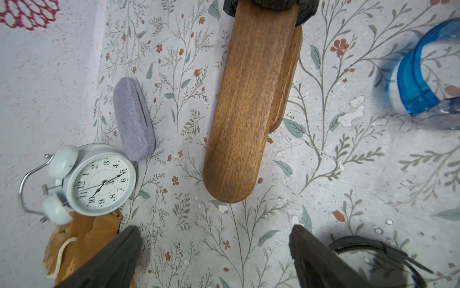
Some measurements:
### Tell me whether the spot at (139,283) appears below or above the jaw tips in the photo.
below

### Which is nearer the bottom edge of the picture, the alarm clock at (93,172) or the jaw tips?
the jaw tips

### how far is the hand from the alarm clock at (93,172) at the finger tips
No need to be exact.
~0.25 m

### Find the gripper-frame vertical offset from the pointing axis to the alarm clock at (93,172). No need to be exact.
0.06 m down

